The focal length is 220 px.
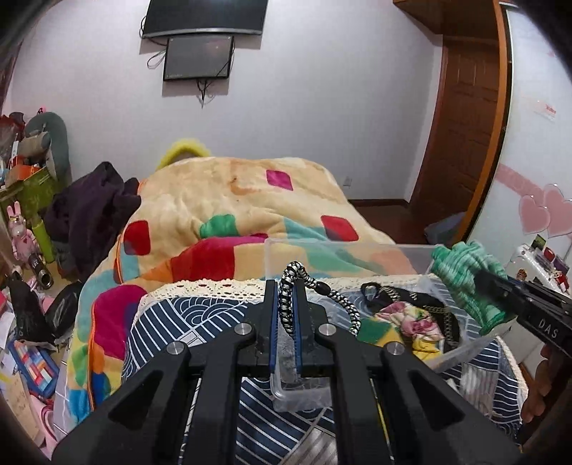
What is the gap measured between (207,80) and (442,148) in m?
2.058

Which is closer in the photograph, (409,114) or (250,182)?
(250,182)

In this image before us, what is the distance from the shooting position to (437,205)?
1.781 metres

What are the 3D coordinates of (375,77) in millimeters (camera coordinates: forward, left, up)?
(1332, -707, 1233)

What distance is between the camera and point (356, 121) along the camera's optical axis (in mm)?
1524

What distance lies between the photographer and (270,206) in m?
0.560

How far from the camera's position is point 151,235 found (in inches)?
18.28

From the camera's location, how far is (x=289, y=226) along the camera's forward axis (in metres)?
0.487

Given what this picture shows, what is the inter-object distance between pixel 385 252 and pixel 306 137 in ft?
4.628

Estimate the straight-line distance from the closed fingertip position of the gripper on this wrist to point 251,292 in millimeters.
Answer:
143

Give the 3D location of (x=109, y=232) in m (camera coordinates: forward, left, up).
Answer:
(0.445, 0.471, -0.001)

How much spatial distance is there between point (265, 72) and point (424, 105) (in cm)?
162.0

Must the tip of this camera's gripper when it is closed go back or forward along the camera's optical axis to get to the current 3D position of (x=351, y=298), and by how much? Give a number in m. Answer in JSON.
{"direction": "forward", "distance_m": 0.132}

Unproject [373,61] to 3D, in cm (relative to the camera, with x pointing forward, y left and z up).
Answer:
(124.4, -68.7, 134.1)

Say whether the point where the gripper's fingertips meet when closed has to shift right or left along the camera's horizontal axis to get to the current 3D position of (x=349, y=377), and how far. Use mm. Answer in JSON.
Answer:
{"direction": "right", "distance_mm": 20}

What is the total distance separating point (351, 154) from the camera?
66.44 inches

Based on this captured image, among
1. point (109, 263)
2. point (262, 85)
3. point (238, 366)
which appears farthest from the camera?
point (262, 85)

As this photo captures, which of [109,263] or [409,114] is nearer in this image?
[109,263]

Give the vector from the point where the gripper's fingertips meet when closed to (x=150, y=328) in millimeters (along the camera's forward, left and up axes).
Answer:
(56, 146, -69)

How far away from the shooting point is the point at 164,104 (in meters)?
1.017

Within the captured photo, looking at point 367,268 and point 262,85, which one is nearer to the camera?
point 367,268

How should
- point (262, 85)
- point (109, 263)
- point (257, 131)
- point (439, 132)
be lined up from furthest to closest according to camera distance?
point (439, 132), point (257, 131), point (262, 85), point (109, 263)

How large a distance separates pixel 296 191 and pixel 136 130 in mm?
1149

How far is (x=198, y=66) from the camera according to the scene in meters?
0.909

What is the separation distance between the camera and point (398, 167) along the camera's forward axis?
6.379ft

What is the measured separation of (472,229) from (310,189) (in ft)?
3.533

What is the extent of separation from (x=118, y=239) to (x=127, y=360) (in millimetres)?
420
